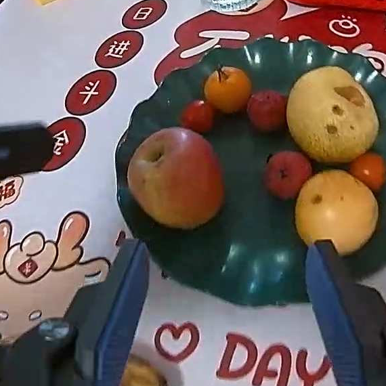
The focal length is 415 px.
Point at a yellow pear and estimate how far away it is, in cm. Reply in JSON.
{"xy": [332, 116], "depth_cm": 26.8}
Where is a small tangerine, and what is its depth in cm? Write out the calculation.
Location: (227, 89)
Endpoints: (216, 110), (238, 68)
Apparent size = √((238 − 216)² + (110 − 68)²) = 47 px
Actual size ≈ 4.0 cm
Distance = focal length × actual size ÷ apparent size = 415 × 4.0 ÷ 47 = 35.3 cm
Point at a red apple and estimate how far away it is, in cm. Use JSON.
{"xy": [175, 177], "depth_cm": 26.0}
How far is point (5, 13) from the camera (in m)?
0.561
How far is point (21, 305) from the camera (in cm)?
27.7
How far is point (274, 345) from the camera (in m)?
0.242
